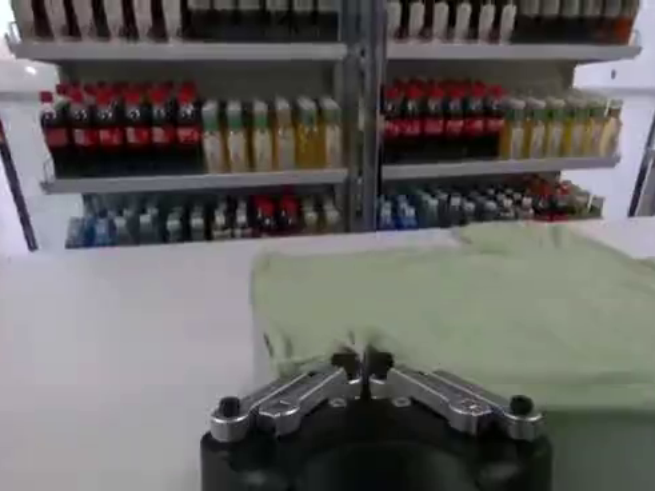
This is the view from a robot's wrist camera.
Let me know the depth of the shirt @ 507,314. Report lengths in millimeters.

Close to 492 millimeters.

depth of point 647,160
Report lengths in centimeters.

144.3 centimeters, roughly.

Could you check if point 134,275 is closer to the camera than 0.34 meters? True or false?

false

